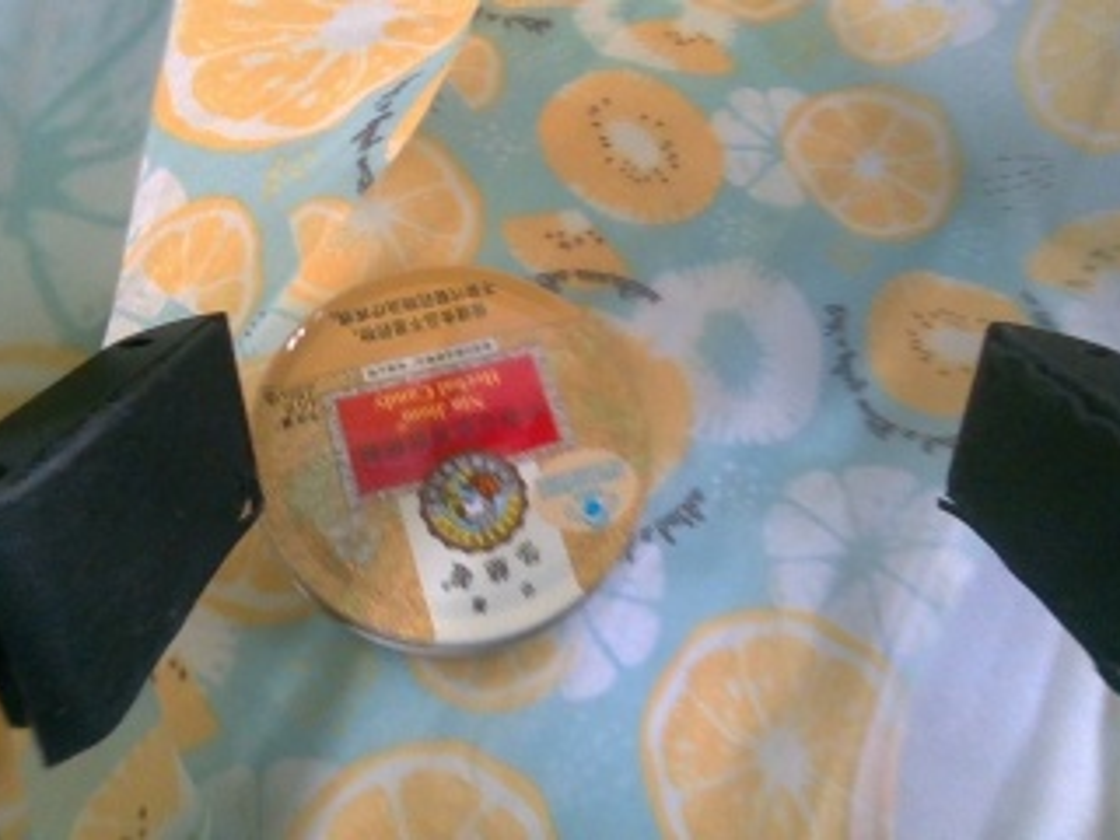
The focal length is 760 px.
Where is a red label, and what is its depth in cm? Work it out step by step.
Location: (446, 418)
Opposite edges: (347, 448), (547, 398)
Size in the image = √((547 − 347)² + (448 − 398)²) = 206 px
Physical size ≈ 3.6 cm
Depth = focal length × physical size / size in the image = 760 × 3.6 / 206 = 13.3 cm
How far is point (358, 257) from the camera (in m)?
0.167
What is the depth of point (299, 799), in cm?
12.8
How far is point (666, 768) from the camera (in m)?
0.139
